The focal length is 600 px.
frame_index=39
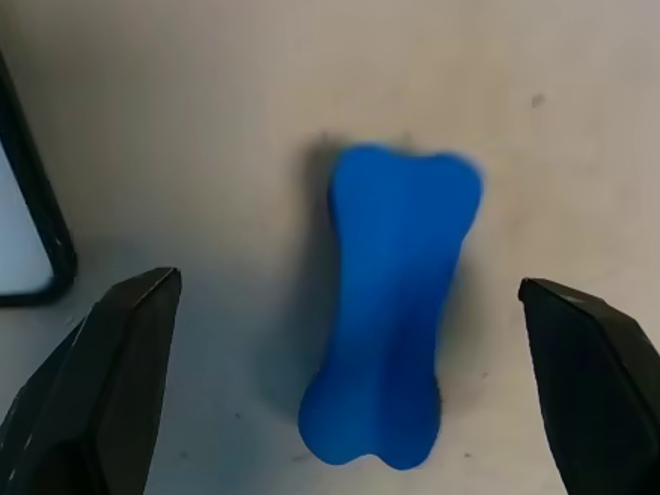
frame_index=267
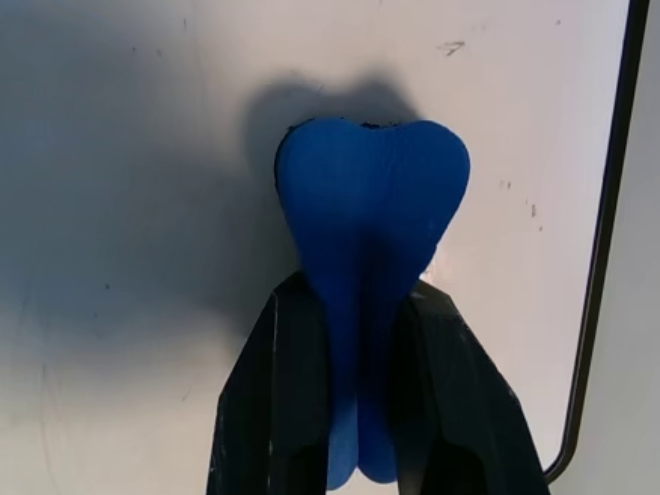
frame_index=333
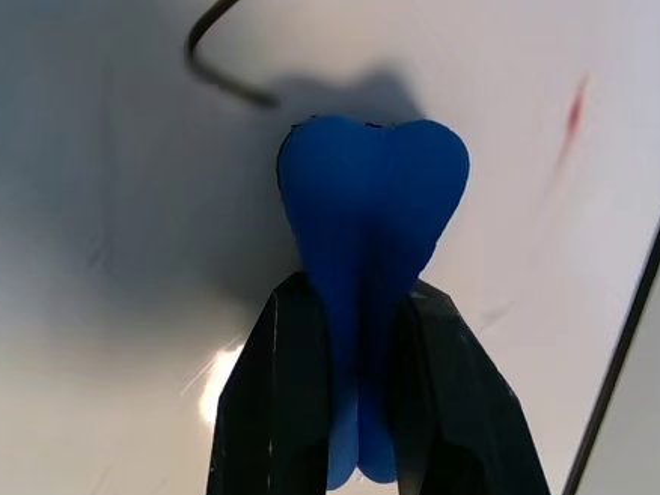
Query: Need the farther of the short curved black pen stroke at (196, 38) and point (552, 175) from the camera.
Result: Point (552, 175).
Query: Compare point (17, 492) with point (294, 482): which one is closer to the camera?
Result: Point (294, 482).
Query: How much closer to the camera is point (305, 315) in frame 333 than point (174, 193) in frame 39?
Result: 4.3 centimetres.
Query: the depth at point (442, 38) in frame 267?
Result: 13.2 centimetres.
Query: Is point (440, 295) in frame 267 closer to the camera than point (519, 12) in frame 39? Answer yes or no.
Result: Yes.
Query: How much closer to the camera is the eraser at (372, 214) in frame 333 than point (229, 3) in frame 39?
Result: 3.4 centimetres.
